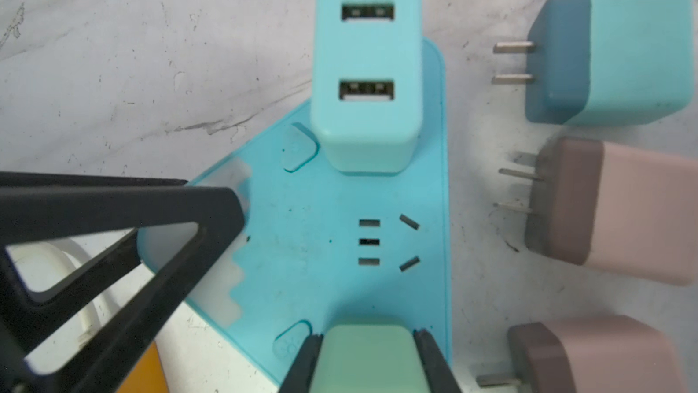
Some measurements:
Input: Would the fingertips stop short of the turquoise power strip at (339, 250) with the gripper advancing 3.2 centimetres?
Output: no
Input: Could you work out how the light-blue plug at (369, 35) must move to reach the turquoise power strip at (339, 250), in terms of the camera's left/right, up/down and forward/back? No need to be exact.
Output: left: 1 centimetre / down: 5 centimetres / forward: 4 centimetres
